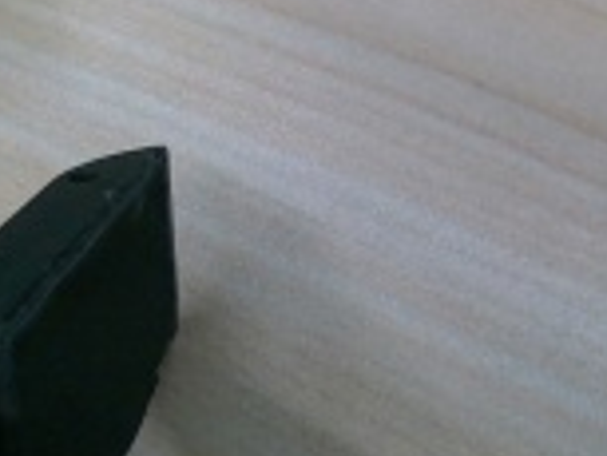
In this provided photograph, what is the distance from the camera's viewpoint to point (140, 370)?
8.5 cm

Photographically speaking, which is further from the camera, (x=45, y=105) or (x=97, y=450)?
(x=45, y=105)

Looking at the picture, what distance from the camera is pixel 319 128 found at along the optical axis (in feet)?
0.38

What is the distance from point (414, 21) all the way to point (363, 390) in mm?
53

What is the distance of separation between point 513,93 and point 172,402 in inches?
2.33

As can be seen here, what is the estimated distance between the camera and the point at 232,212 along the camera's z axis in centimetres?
11.4

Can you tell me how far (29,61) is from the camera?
12.6 cm

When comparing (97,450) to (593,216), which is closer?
(97,450)

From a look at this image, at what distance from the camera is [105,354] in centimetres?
7.7

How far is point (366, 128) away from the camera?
0.381 ft

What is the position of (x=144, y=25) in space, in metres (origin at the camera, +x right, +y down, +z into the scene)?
(-0.023, -0.030, 0.127)

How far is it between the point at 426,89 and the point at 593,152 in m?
0.02

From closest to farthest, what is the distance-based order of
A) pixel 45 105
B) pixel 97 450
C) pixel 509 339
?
pixel 97 450 → pixel 509 339 → pixel 45 105

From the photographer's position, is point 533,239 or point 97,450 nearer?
point 97,450

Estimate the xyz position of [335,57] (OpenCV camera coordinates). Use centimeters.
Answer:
(0.5, -2.4, 12.1)

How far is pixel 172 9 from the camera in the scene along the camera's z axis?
5.02 inches

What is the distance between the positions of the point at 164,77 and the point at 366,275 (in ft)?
0.14

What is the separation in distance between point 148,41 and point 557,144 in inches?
2.35

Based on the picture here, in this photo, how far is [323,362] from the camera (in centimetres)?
10.5

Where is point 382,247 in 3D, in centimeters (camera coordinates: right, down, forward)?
(1.0, 0.2, 10.9)

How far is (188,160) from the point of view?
11.7 centimetres

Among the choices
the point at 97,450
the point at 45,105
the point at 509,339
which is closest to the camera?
the point at 97,450
